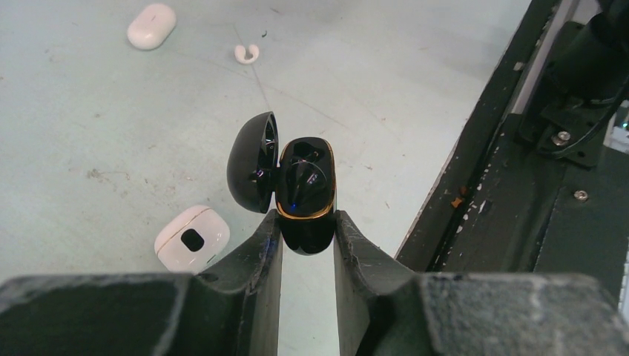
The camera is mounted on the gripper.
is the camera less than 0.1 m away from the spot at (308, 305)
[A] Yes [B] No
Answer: B
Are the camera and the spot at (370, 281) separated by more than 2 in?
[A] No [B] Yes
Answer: B
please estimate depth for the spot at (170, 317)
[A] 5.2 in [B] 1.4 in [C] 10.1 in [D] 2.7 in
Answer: B
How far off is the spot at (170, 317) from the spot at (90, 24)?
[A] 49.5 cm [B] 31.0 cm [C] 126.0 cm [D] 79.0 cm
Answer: A
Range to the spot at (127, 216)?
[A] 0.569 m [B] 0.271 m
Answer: B
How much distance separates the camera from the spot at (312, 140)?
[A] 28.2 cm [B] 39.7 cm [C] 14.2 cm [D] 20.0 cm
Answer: C
